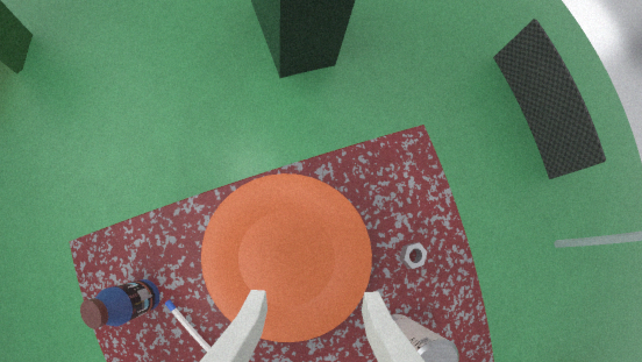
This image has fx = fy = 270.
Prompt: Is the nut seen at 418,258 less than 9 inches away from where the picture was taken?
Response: No

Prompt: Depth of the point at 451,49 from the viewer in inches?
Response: 53.9 inches

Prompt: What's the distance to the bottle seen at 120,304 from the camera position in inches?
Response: 8.2 inches

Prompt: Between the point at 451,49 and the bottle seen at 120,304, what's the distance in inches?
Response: 70.3 inches

